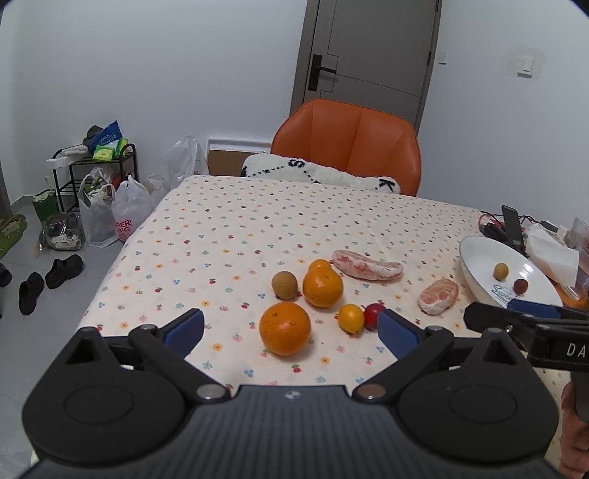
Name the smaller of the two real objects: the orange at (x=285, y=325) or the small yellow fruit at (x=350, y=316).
the small yellow fruit
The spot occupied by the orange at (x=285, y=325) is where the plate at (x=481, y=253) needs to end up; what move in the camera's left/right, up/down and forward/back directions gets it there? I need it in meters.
0.309m left, then 0.048m down, then 0.162m back
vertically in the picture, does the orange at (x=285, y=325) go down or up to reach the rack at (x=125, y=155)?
up
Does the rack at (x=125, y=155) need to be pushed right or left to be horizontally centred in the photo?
right
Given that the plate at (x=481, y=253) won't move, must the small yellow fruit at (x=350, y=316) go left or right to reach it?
right
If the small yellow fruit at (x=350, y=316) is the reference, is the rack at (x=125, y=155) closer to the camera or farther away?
farther
